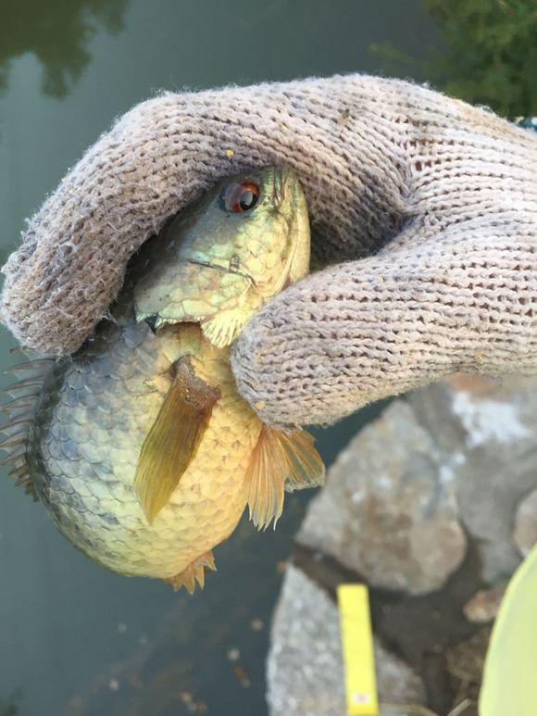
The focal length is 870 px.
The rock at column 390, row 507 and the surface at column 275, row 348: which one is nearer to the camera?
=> The surface at column 275, row 348.
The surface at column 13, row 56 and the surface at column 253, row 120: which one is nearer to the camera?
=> The surface at column 253, row 120.
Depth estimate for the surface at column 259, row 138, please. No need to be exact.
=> 440mm.
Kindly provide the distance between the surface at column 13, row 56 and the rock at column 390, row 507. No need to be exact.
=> 525mm.
